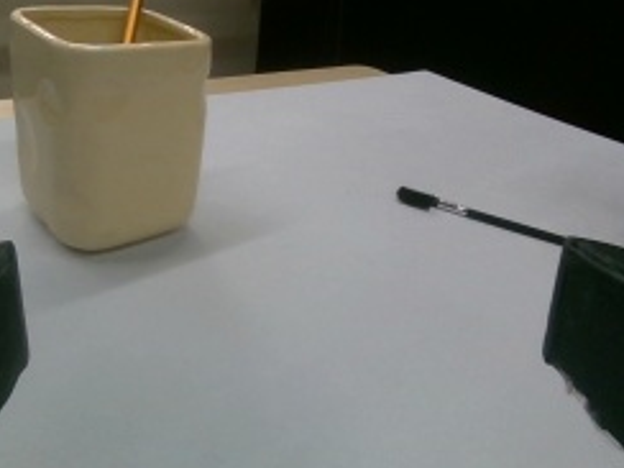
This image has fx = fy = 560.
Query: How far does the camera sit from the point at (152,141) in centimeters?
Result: roughly 26.4 centimetres
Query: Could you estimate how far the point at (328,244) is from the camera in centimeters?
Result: roughly 33.9 centimetres
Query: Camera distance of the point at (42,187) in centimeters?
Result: roughly 26.8 centimetres
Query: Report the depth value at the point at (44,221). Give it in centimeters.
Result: roughly 27.7 centimetres
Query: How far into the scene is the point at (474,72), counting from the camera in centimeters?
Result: roughly 129.4 centimetres
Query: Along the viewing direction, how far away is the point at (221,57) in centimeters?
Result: roughly 190.6 centimetres
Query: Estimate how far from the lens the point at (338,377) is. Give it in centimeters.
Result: roughly 24.6 centimetres
